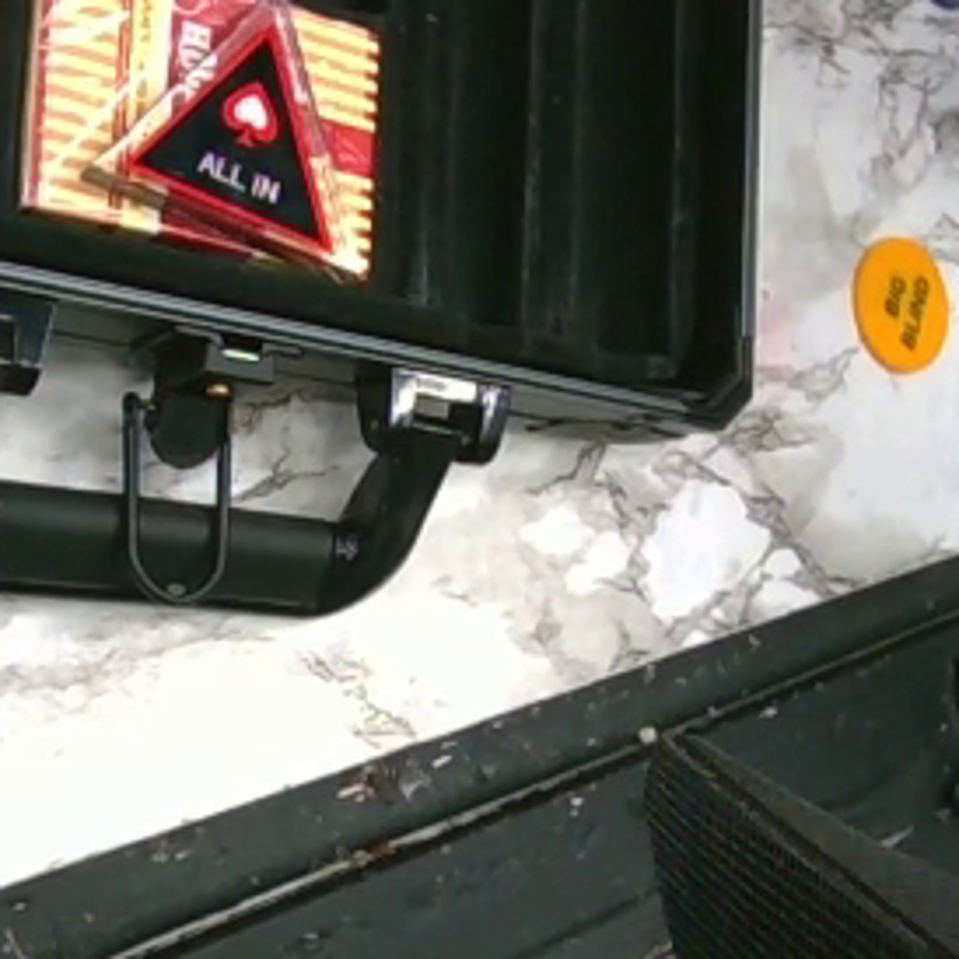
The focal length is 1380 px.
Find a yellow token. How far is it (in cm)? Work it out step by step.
Position in the image: (901, 302)
Edges: (901, 239), (901, 372)
Size in pixels = 372 − 239 = 133 px
Actual size ≈ 4.9 cm
Distance = focal length × actual size ÷ size in pixels = 1380 × 4.9 ÷ 133 = 50.8 cm
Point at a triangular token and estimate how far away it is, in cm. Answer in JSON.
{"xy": [232, 152], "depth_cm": 32.0}
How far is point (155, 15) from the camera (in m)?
0.32
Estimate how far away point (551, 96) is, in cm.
40.0
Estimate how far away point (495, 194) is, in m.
0.38
